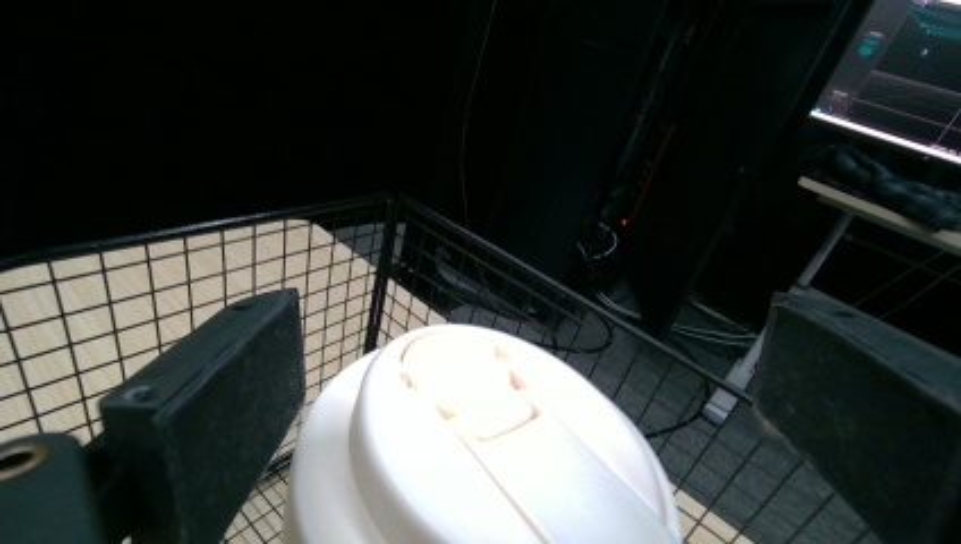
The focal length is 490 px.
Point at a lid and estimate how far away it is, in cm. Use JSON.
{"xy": [502, 456], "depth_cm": 9.4}
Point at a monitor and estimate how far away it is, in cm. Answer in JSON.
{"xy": [889, 98], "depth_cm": 133.2}
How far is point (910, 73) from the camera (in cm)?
130.0
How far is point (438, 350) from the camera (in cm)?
11.7
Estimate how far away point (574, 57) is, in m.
1.367
